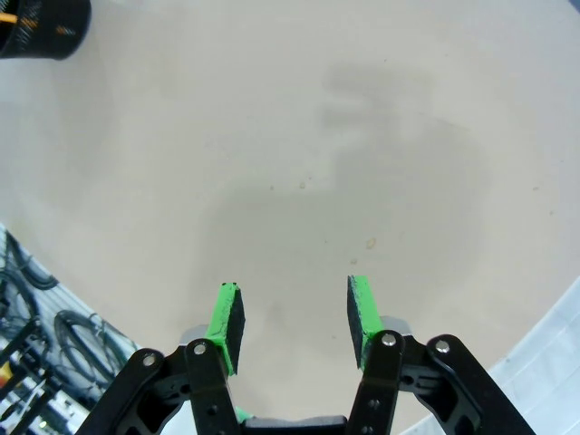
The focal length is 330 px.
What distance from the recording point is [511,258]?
0.274 m

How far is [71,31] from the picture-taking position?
0.228m

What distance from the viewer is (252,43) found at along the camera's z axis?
0.241 meters

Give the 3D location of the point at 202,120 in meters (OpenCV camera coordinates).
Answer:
(-0.077, -0.090, 0.269)

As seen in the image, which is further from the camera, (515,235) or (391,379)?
(515,235)

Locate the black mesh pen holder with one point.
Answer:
[44,27]

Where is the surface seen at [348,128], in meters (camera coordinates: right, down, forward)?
(0.047, -0.078, 0.257)

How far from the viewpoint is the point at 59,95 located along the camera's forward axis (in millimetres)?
275

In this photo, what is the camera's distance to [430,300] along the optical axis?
11.87 inches

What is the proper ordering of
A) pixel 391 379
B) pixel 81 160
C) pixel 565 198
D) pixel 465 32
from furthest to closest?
pixel 81 160 → pixel 565 198 → pixel 465 32 → pixel 391 379

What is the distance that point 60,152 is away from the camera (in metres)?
0.298

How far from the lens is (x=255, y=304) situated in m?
0.330

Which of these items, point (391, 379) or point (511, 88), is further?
point (511, 88)

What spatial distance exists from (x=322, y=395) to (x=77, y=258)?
0.348 m

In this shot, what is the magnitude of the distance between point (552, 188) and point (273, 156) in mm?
269

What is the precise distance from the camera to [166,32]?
244 mm

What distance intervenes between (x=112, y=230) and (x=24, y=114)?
0.192 metres

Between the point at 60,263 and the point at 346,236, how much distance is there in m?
0.359
